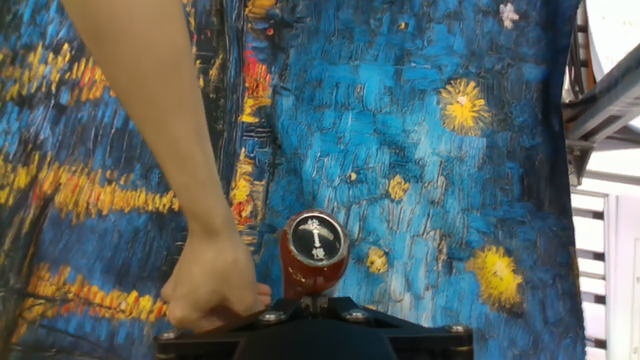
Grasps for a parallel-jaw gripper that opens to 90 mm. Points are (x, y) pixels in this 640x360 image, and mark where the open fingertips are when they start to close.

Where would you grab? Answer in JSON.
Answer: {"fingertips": [[287, 309], [342, 204]]}

